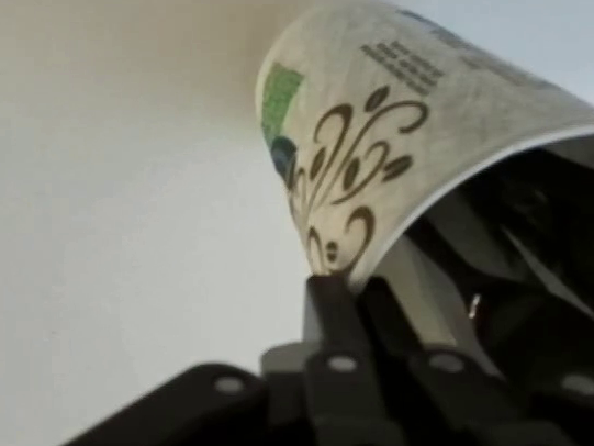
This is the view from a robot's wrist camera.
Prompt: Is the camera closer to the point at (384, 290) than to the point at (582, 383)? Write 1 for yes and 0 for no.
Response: 0

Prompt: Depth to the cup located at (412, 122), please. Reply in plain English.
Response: The picture puts the cup located at (412, 122) at a depth of 173 millimeters.

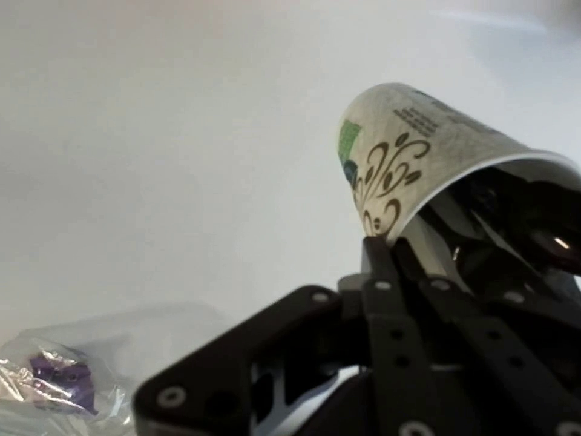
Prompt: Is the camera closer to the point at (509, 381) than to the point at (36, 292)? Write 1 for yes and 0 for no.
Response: 1

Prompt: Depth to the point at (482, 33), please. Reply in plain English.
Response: The picture puts the point at (482, 33) at a depth of 333 millimeters.

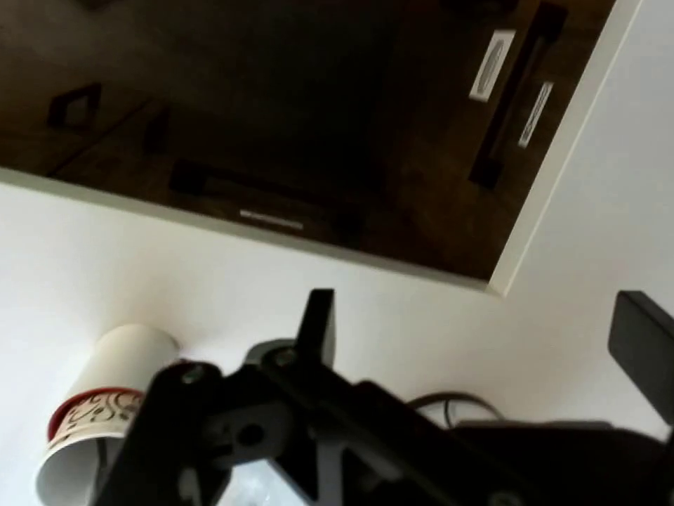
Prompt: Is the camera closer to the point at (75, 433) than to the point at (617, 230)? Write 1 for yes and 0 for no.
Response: 1

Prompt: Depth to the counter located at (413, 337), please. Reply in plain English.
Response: The picture puts the counter located at (413, 337) at a depth of 551 millimeters.

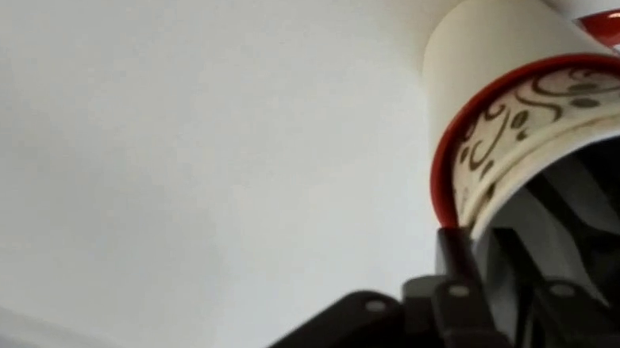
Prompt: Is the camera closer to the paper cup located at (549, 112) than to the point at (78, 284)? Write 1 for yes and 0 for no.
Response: 1

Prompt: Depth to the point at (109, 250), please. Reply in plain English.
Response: The picture puts the point at (109, 250) at a depth of 357 millimeters.

